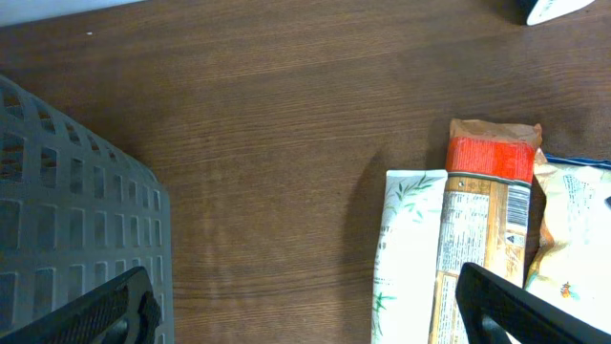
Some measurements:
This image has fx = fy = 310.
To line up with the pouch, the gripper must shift right.
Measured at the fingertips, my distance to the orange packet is 10.7 inches.
